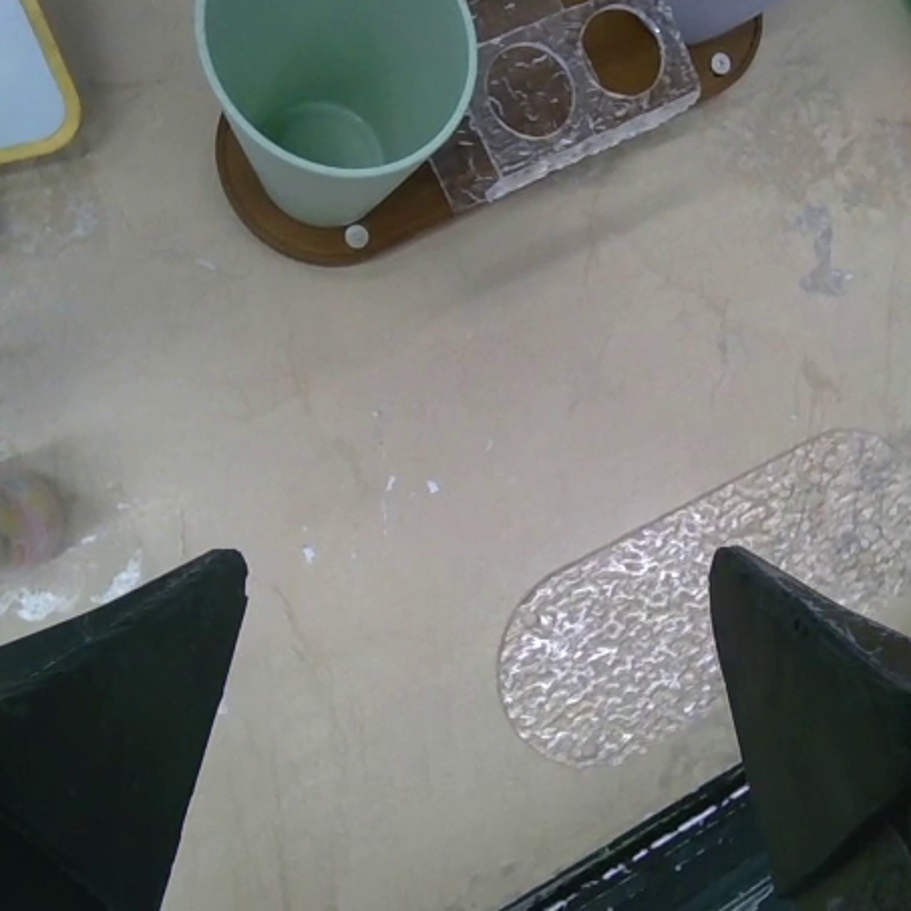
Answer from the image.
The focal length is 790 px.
How much lateral travel brings the tool tip in line with the brown oval wooden tray at <286, 224>?
A: right 9.9 cm
B: left 9.9 cm
=> B
If we only count the gripper's forward direction, how far is the mint-green plastic cup at <338, 67> from the fingertips?
A: 16.7 cm
B: 63.4 cm
C: 26.1 cm
D: 40.7 cm
=> C
The brown oval wooden tray at <286, 224> — how far ahead of the fingertips along the approach axis?
A: 13.0 cm
B: 3.9 cm
C: 7.1 cm
D: 23.7 cm
=> D
